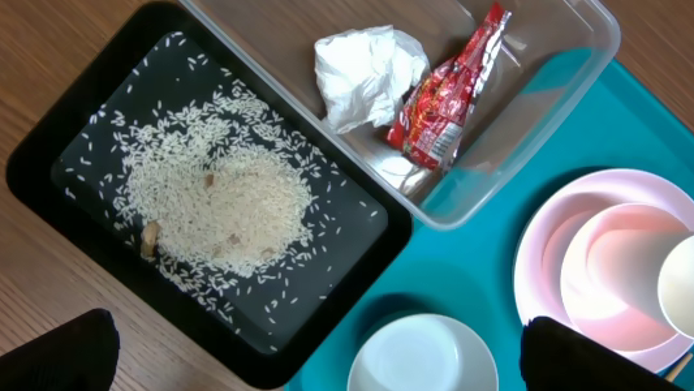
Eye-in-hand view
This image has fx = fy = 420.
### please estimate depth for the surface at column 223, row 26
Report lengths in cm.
Roughly 34.5 centimeters.

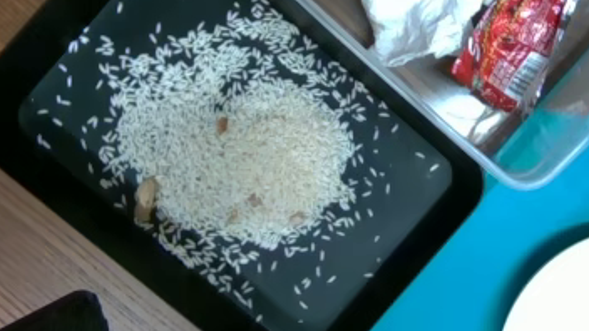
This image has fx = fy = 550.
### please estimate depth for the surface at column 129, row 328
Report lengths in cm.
Roughly 38.7 centimeters.

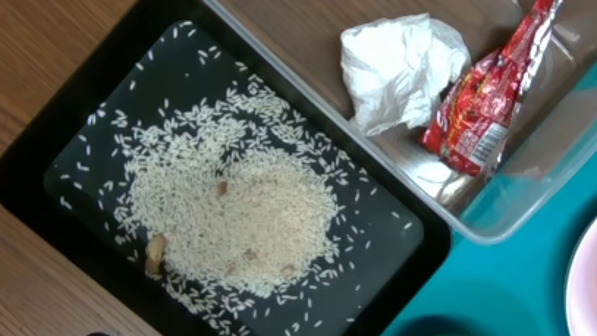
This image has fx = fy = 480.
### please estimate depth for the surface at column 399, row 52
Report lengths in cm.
Roughly 30.9 centimeters.

